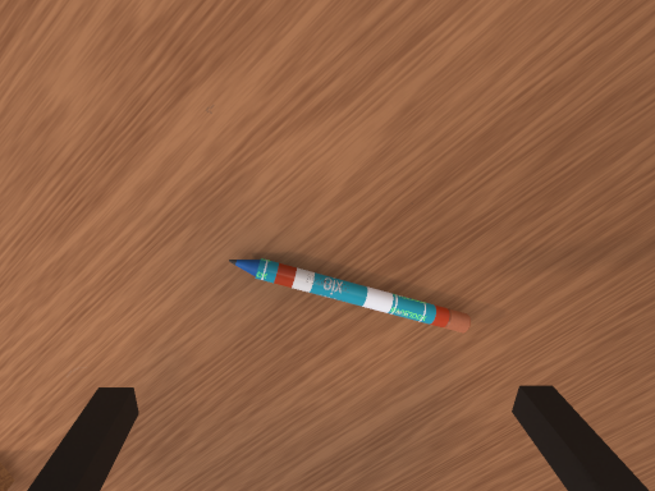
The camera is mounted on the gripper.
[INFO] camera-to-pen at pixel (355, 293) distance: 15 cm
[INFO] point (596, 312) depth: 17 cm
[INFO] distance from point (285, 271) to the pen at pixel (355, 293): 3 cm
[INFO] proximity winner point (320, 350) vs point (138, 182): Point (138, 182)
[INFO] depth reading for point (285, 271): 15 cm
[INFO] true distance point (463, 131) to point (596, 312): 11 cm
